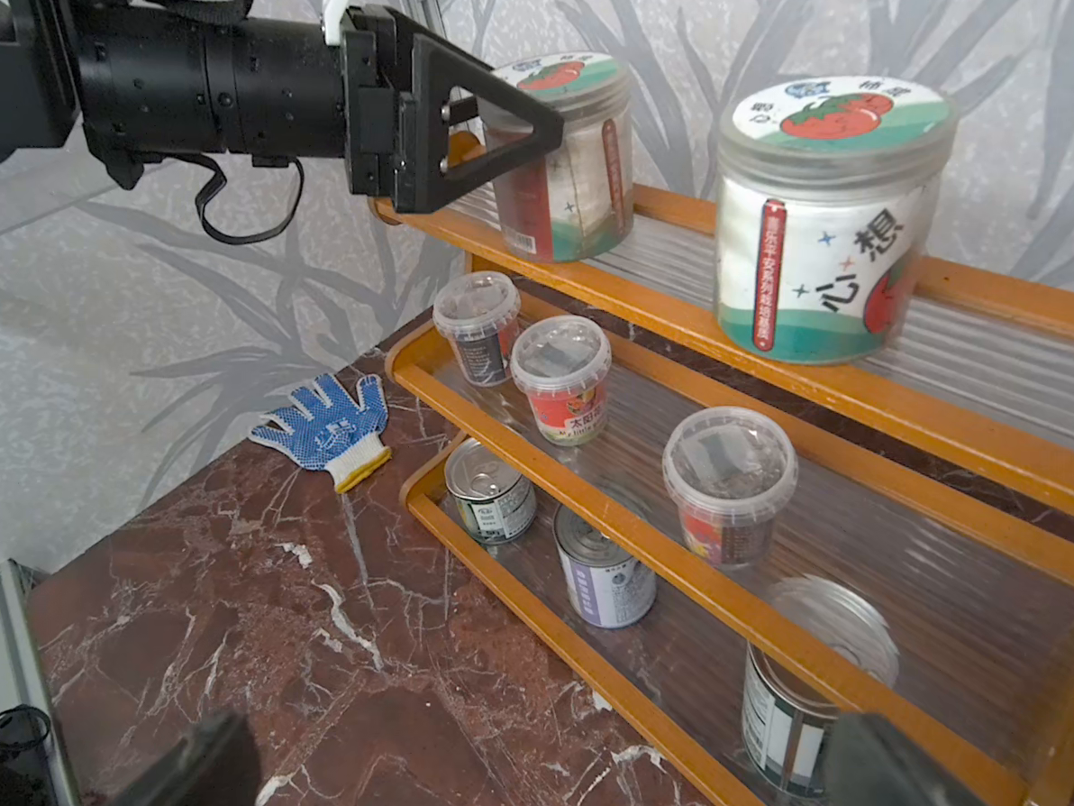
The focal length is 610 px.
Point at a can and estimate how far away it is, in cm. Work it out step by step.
Pixel: (490, 489)
Edge pixels: (449, 457), (524, 532)
Size in pixels = sqrt((524 - 449)^2 + (532 - 457)^2) = 106 px
Actual size: about 9.3 cm
Depth = focal length * actual size / size in pixels = 610 * 9.3 / 106 = 53.5 cm
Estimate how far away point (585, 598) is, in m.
0.474
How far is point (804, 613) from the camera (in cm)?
33.5
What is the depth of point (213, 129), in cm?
27.2
